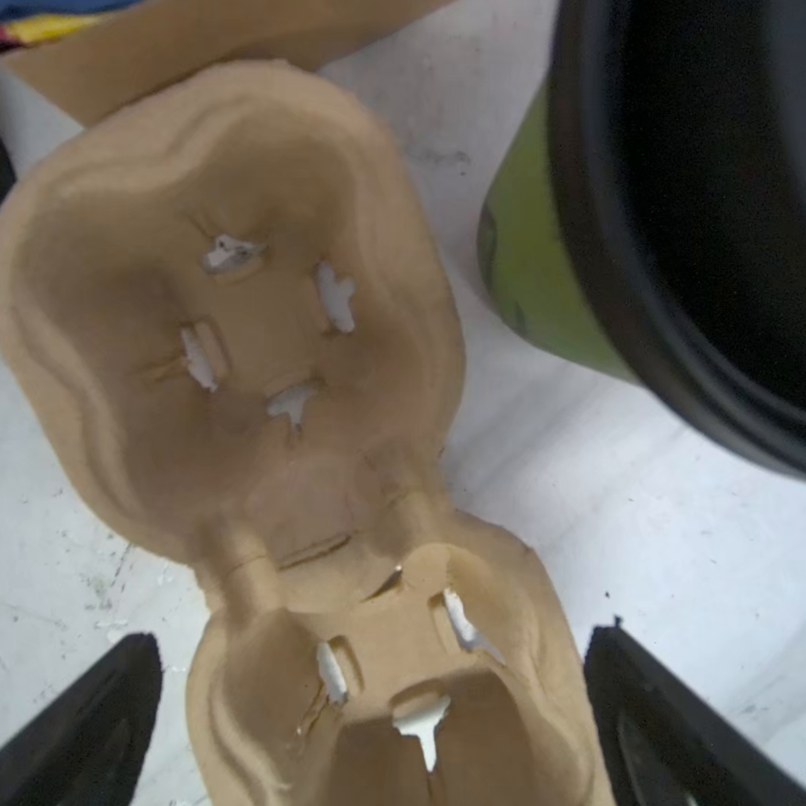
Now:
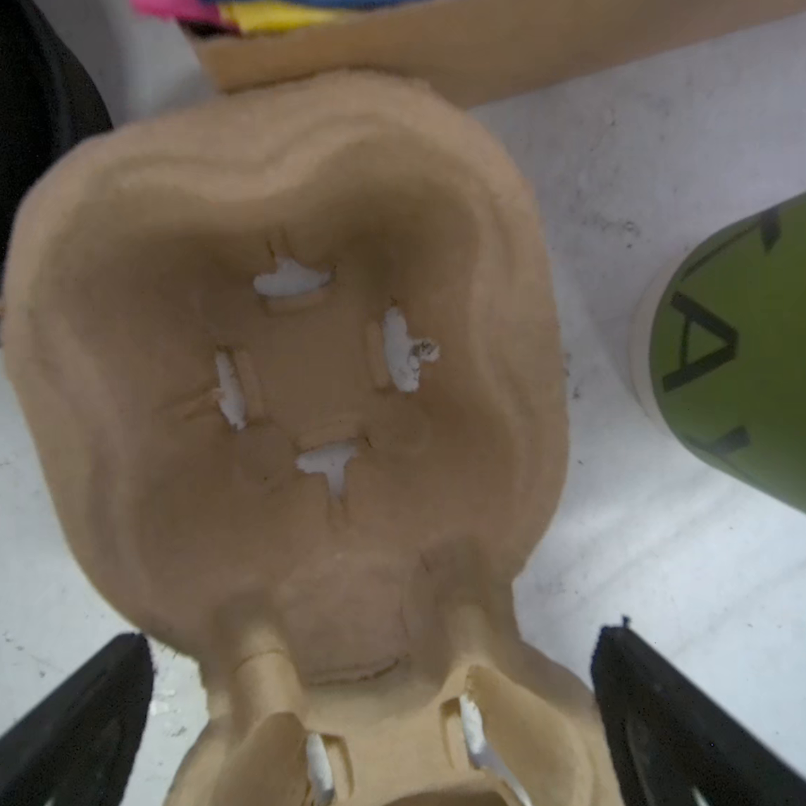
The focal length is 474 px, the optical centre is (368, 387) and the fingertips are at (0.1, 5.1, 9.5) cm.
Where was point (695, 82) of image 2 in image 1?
[499, 17]
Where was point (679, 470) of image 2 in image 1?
[541, 369]
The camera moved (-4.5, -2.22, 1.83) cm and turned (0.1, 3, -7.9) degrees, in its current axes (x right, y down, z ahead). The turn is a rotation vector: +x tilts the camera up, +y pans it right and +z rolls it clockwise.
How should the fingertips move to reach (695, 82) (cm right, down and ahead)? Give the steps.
Same point in image 1: (499, 17)
Lens distortion: small
Corrected for the turn = (499, 17) rotated by (-0.1, -3, 7.9) degrees = (521, 44)
Shift in x = 521 - 695 = -174 px
Pixels from centre = 521 - 368 = 153 px
Depth = (focal length * move right - pixels from centre * move ahead) / shift = (474 * (-4.5) - 153 * 1.83) / (-174) = (-2133 - 279.99) / (-174) = -2412.99 / (-174) = 13.9 cm
Right of the camera ~ 9.6 cm
Down from the camera ~ -8.3 cm
Offset = (right, down, depth) - fingertips = (9.6, -8.3, 13.9) - (0.1, 5.1, 9.5) = (9.5, -13.4, 4.4) cm
Would the fingertips close on that exact spot? no
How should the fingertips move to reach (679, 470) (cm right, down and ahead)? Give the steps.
Same point in image 1: (541, 369)
Lens distortion: small
Corrected for the turn = (541, 369) rotated by (-0.1, -3, 7.9) degrees = (514, 392)
Shift in x = 514 - 679 = -165 px
Pixels from centre = 514 - 368 = 146 px
Depth = (focal length * move right - pixels from centre * move ahead) / shift = (474 * (-4.5) - 146 * 1.83) / (-165) = (-2133 - 267.18) / (-165) = -2400.18 / (-165) = 14.5 cm
Right of the camera = (x - centre x) * depth / focal length = (679 - 368) * 14.5 / 474 = 9.5 cm
Down from the camera = (y - centre y) * depth / focal length = (470 - 387) * 14.5 / 474 = 2.5 cm
Offset = (right, down, depth) - fingertips = (9.5, 2.5, 14.5) - (0.1, 5.1, 9.5) = (9.4, -2.6, 5.0) cm
Would the fingertips close on that exact spot? no
